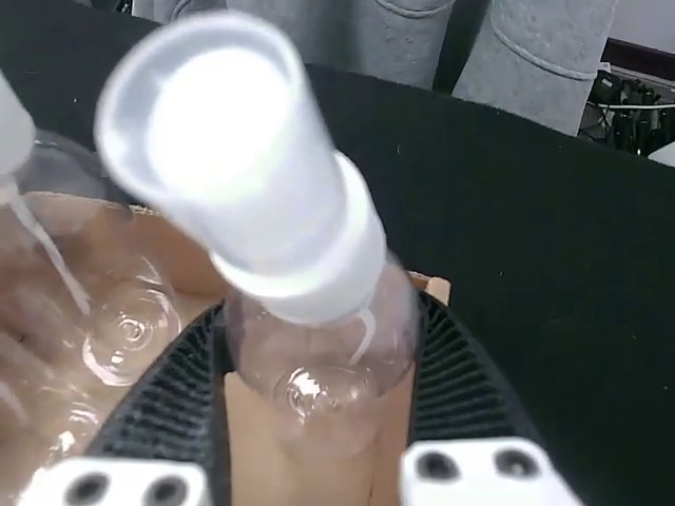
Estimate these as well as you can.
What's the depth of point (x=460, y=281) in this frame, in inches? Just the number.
7.9
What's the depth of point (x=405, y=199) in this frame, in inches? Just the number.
8.8
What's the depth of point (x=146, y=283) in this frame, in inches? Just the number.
7.1
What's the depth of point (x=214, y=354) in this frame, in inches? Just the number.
4.2
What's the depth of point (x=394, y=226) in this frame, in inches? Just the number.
8.4
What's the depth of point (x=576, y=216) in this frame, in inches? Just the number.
8.7
